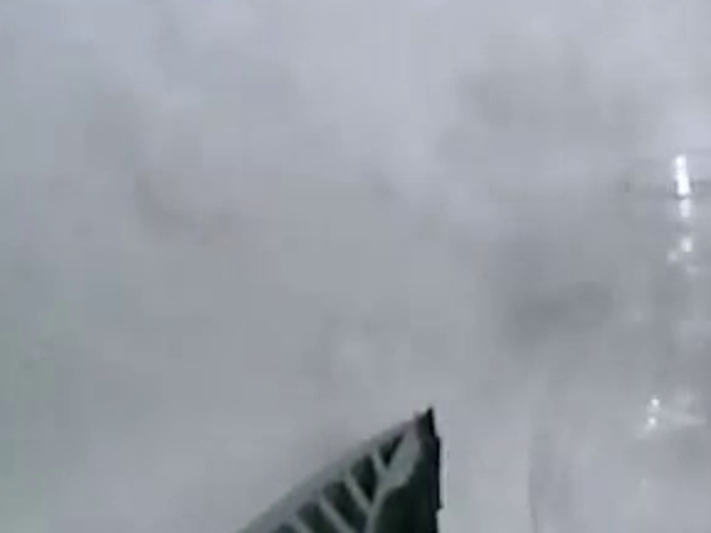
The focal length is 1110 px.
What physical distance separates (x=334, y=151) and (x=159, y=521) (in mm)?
57

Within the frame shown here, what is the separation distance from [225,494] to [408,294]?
0.038m

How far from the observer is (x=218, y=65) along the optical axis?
135 mm

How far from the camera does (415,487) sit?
119mm

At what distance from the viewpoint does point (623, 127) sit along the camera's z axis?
12.7 centimetres

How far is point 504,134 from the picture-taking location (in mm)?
130

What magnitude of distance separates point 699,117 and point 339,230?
45 millimetres

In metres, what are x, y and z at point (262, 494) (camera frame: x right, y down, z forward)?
(-0.012, 0.030, 0.151)

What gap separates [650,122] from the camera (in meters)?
0.127

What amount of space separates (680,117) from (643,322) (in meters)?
0.026

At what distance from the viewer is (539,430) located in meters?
0.140

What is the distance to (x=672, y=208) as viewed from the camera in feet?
0.423

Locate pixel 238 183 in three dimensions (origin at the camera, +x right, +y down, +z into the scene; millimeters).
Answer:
(-14, -10, 139)

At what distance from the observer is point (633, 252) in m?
0.131

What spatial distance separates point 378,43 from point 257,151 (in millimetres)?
20

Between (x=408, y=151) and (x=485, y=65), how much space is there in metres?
0.014

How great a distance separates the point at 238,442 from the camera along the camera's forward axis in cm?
14.9

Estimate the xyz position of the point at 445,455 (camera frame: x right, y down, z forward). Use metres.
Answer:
(0.012, 0.025, 0.144)
